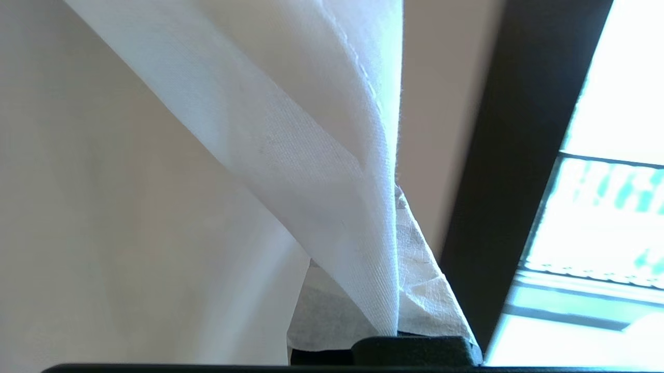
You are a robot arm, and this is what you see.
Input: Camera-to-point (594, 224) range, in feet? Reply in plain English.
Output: 5.9 ft.
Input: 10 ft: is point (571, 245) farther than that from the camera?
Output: no
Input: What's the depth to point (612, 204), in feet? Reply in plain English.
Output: Close to 5.8 ft.
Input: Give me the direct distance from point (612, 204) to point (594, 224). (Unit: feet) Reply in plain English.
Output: I'd say 0.4 ft.
